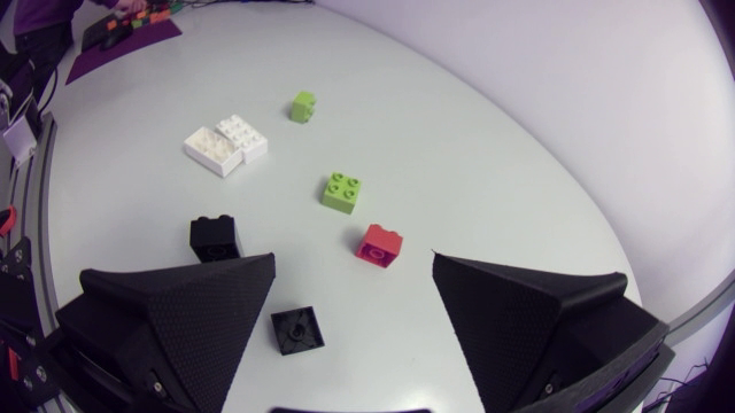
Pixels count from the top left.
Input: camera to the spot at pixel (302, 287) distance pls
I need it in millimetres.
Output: roughly 204 mm
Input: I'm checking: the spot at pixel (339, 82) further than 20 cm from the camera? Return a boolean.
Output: true
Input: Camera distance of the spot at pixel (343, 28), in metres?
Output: roughly 0.657 m
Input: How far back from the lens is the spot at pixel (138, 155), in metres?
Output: roughly 0.231 m
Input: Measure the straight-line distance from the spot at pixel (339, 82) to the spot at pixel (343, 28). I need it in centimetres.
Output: roughly 37.2 cm
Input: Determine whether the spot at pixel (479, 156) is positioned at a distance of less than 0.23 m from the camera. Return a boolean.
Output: false
